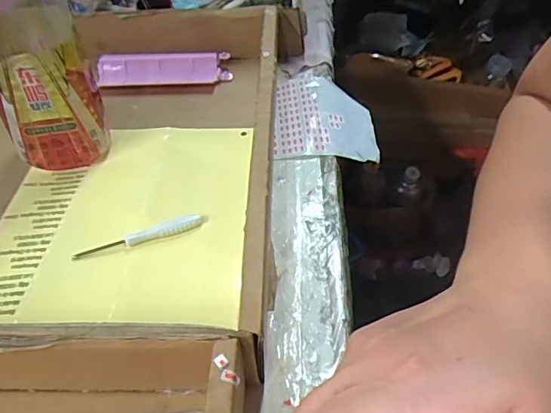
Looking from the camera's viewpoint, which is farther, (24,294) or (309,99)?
(309,99)

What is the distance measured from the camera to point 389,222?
1046mm

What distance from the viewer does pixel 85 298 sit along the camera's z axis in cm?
29.4

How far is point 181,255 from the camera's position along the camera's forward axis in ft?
1.059

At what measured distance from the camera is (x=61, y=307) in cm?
28.7

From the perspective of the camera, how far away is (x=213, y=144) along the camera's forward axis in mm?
405

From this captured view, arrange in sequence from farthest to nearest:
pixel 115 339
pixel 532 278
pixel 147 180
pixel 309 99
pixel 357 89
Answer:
pixel 357 89 → pixel 309 99 → pixel 147 180 → pixel 115 339 → pixel 532 278

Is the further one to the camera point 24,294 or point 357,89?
point 357,89

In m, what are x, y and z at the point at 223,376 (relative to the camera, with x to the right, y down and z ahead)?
(-0.023, 0.074, 0.216)

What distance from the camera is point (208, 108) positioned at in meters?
0.439

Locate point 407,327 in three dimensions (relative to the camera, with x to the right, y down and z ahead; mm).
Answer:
(47, 43, 174)

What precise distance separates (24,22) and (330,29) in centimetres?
33.5

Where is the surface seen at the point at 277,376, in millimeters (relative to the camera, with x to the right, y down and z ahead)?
(1, 95, 276)

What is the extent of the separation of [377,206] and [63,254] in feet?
2.562

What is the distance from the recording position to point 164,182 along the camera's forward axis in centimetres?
36.5

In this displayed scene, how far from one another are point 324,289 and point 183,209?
113 millimetres

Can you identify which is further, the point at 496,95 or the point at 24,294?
the point at 496,95

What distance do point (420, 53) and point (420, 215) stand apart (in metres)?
0.332

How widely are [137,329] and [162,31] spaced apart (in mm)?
337

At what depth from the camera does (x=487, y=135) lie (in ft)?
2.990

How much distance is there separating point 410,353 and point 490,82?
86.1 centimetres

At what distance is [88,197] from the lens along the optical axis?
1.167 feet

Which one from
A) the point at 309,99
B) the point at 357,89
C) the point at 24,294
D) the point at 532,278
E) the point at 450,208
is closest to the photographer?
the point at 532,278
